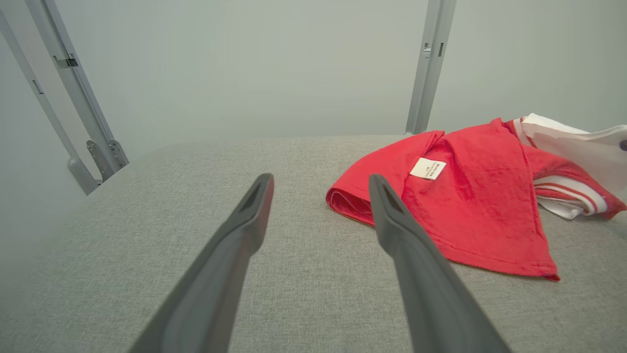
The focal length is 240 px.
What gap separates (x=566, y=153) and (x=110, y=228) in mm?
513

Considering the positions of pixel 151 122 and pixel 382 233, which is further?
pixel 151 122

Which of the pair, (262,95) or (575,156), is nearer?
(575,156)

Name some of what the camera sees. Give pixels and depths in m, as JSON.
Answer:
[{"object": "garment", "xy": [466, 195], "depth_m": 0.255}]

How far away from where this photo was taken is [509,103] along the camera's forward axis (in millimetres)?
732

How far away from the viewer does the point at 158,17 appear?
0.598 meters

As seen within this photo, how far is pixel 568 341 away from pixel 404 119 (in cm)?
66.6

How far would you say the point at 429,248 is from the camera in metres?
0.071

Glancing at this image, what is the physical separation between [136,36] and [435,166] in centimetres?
78.5

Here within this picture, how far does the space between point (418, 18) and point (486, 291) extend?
0.659 meters

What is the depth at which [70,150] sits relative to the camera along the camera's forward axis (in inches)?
25.41

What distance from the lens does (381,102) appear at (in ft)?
2.382

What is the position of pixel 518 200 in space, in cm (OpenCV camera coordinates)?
(20.3, 3.2, 23.0)

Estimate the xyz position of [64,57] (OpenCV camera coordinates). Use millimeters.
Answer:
(-693, -311, 628)

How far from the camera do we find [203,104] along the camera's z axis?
72.3 cm

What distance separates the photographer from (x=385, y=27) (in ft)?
2.040

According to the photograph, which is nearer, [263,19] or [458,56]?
[263,19]

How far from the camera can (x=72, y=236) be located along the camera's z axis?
26.2cm
